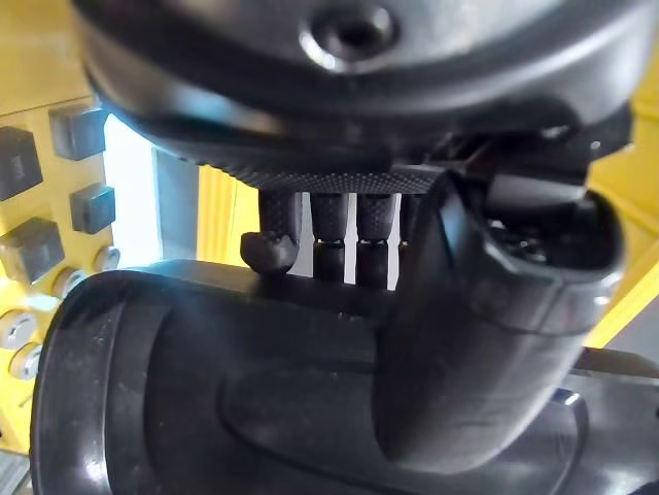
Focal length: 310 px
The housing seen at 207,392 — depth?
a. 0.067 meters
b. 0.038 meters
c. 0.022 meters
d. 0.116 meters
d. 0.116 meters
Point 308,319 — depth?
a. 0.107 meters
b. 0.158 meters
a. 0.107 meters
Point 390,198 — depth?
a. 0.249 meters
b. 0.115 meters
b. 0.115 meters
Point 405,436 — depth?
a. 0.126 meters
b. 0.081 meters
b. 0.081 meters
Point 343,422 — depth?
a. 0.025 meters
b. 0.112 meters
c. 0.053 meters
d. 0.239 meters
b. 0.112 meters
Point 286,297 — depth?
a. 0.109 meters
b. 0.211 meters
a. 0.109 meters
